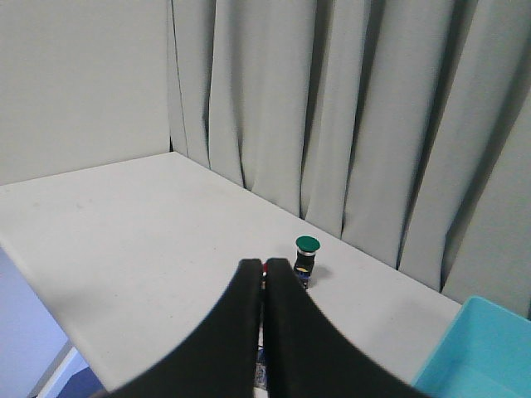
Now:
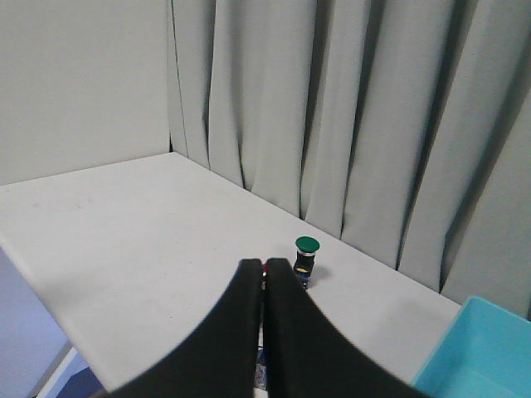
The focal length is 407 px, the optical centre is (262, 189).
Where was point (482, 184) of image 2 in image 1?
[482, 184]
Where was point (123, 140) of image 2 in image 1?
[123, 140]
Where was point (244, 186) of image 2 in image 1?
[244, 186]
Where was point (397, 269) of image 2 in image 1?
[397, 268]
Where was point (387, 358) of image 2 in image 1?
[388, 358]
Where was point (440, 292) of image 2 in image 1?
[440, 291]
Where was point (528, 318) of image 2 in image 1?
[528, 318]
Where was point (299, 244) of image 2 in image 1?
[299, 243]
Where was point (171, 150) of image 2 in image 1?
[171, 150]
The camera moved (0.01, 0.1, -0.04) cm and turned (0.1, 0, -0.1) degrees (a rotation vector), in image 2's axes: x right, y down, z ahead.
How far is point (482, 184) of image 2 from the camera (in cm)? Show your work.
Match in image 1: (482, 184)
Lens distortion: small
With the camera's turn undone = (482, 184) rotated by (-0.1, 0, 0.1) degrees = (482, 185)
Disparity in y = 185 - 184 = 1 px, too small to triangulate
Estimated depth ≈ 59.0 cm
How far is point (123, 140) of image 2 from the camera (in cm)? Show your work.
Match in image 1: (123, 140)
Lens distortion: small
With the camera's turn undone = (123, 140) rotated by (-0.1, 0, 0.1) degrees = (123, 140)
Disparity in x = 123 - 123 = 0 px, too small to triangulate
Estimated depth ≈ 102.2 cm
